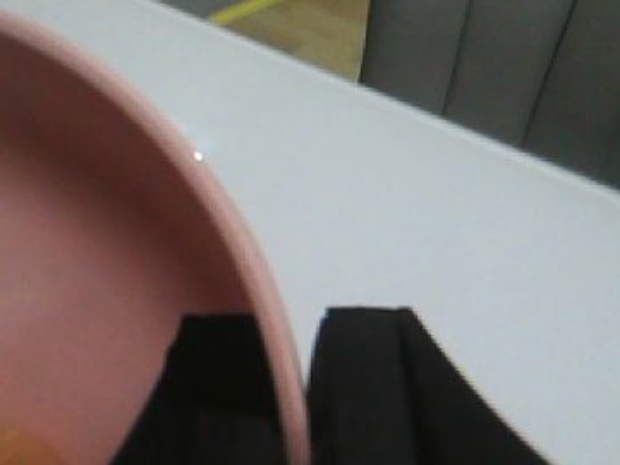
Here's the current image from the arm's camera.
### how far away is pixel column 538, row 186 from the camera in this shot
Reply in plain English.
From the lens, pixel column 538, row 186 is about 60.9cm away.

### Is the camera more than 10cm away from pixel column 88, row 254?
yes

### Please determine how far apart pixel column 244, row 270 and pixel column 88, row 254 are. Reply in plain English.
The actual distance between pixel column 244, row 270 and pixel column 88, row 254 is close to 6.0cm.

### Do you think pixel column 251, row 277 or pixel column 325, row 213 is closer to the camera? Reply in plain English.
Of pixel column 251, row 277 and pixel column 325, row 213, the one in front from the camera's view is pixel column 251, row 277.

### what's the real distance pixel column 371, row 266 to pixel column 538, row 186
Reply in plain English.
Measured in 3D, the distance from pixel column 371, row 266 to pixel column 538, row 186 is 16.7cm.

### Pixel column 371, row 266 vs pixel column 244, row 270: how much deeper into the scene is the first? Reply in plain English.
How much farther pixel column 371, row 266 is than pixel column 244, row 270 from the camera: 41.1cm.

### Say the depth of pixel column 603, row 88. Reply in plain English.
The distance from the camera to pixel column 603, row 88 is 105.9cm.

